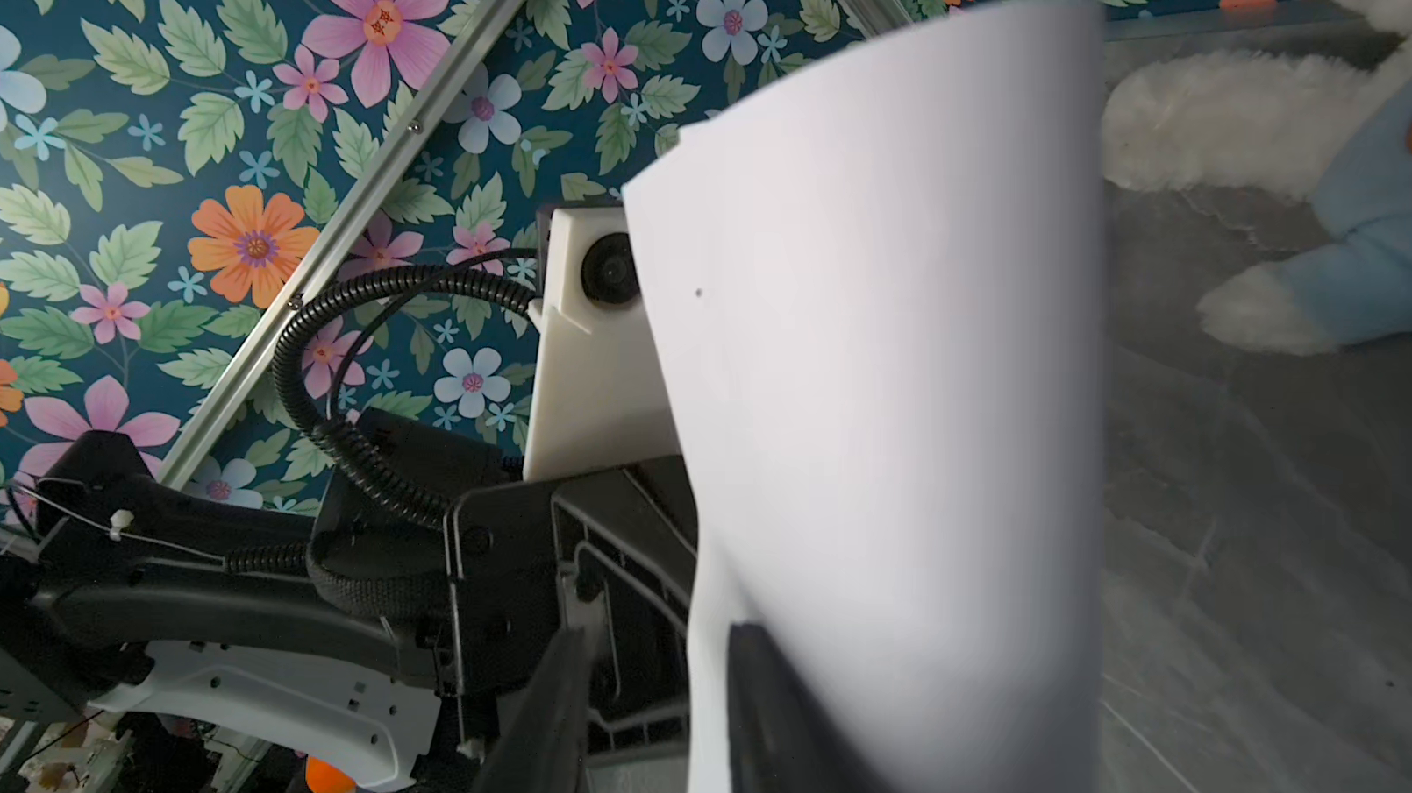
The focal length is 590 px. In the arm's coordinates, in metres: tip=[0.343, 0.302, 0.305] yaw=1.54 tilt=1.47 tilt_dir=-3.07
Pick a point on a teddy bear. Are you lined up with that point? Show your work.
Teddy bear: pixel (1329, 133)
Where the gripper would land if it went straight down: (689, 685)
Offset right in the picture ≈ 0.228 m
Offset up in the picture ≈ 0.227 m
Picture right, in the arm's axes = (cos(yaw), sin(yaw)) = (cos(1.54), sin(1.54)) = (0.031, 1.000)
Picture up, in the arm's axes = (-sin(yaw), cos(yaw)) = (-1.000, 0.031)
Move = offset right × picture right + offset up × picture up = 0.228 × (0.031, 1.000) + 0.227 × (-1.000, 0.031) = (-0.220, 0.235) m
New position = tip + move = (0.343, 0.302) + (-0.220, 0.235) = (0.123, 0.537) m
Length of the move = √((-0.220)² + 0.235²) = 0.322 m
Lined up (within 0.02 m)? 0.322 ≥ 0.02, so no
